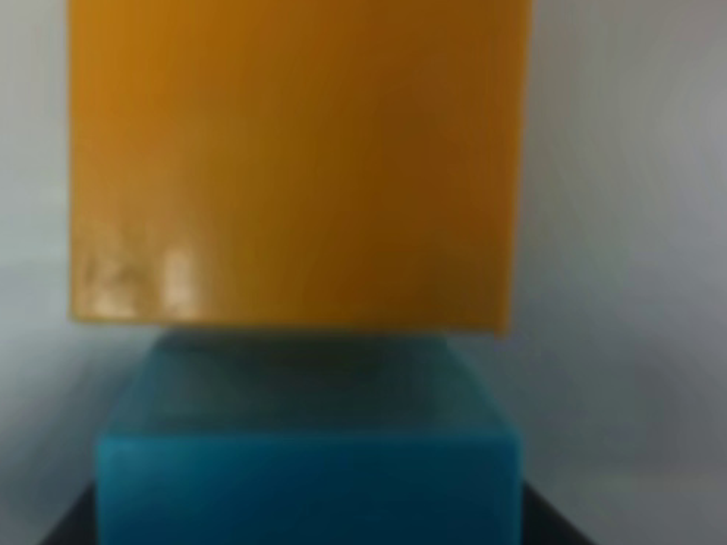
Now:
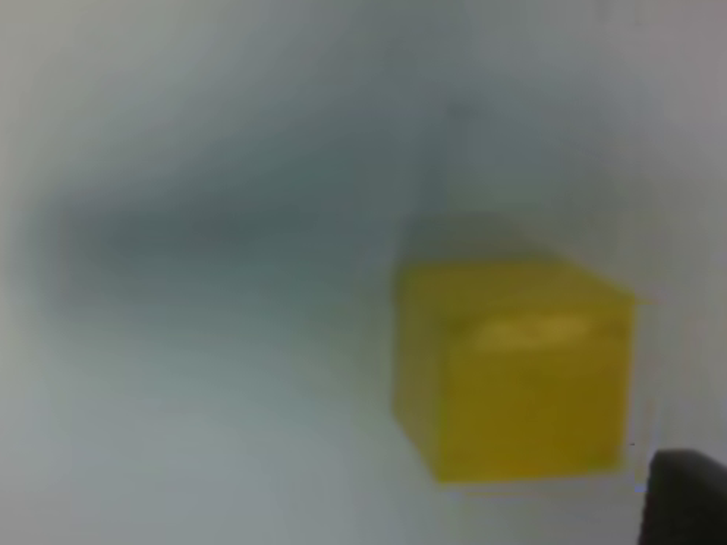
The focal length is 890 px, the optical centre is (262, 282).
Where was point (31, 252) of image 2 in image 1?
out of view
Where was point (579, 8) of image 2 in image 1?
out of view
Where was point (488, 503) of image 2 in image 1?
out of view
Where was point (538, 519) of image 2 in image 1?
out of view
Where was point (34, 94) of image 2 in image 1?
out of view
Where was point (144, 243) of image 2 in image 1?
out of view
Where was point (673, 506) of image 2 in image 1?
on the gripper
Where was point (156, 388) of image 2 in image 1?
out of view
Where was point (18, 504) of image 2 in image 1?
out of view
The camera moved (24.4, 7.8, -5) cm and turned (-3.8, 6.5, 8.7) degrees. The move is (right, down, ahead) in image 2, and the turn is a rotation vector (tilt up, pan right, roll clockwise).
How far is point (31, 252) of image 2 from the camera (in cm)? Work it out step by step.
Same point in image 1: out of view, so can't triangulate
Estimated depth: about 21.7 cm
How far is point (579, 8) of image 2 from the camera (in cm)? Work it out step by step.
Same point in image 1: out of view, so can't triangulate
Estimated depth: about 22.0 cm
